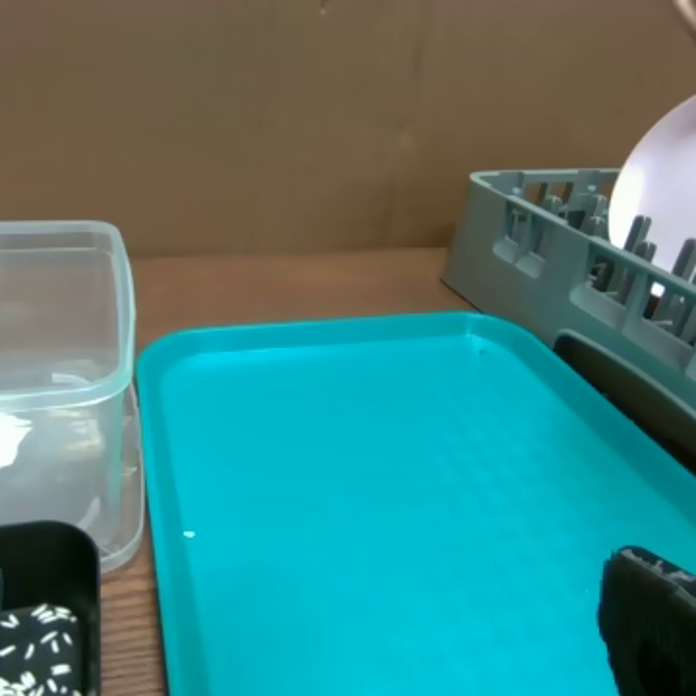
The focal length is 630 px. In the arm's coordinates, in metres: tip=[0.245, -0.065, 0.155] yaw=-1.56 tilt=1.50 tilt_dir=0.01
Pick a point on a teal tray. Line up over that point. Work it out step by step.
Teal tray: pixel (403, 480)
Where the gripper would land: below the picture
Error right in the picture ≈ 0.070 m
Error up in the picture ≈ 0.210 m
Picture right, in the arm's axes = (cos(yaw), sin(yaw)) = (cos(-1.56), sin(-1.56)) = (0.011, -1.000)
Picture up, in the arm's axes = (-sin(yaw), cos(yaw)) = (1.000, 0.011)
Move = error right * picture right + error up * picture up = 0.070 * (0.011, -1.000) + 0.210 * (1.000, 0.011) = (0.211, -0.068) m
Target = tip + move = (0.245, -0.065) + (0.211, -0.068) = (0.456, -0.133) m
Length of the move = sqrt(0.211^2 + (-0.068)^2) = 0.222 m
Lined up before the move (within 0.02 m)? 0.222 >= 0.02, so no
